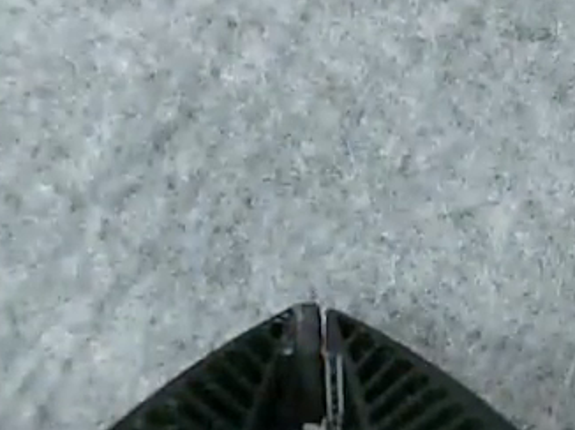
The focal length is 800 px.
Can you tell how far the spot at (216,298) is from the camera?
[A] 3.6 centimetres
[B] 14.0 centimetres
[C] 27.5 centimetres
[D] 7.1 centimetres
B
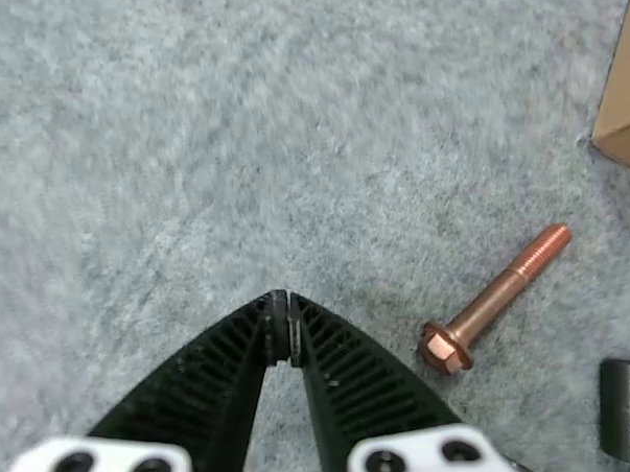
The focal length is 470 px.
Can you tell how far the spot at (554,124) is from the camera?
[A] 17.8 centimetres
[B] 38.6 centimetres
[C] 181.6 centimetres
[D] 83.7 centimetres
A
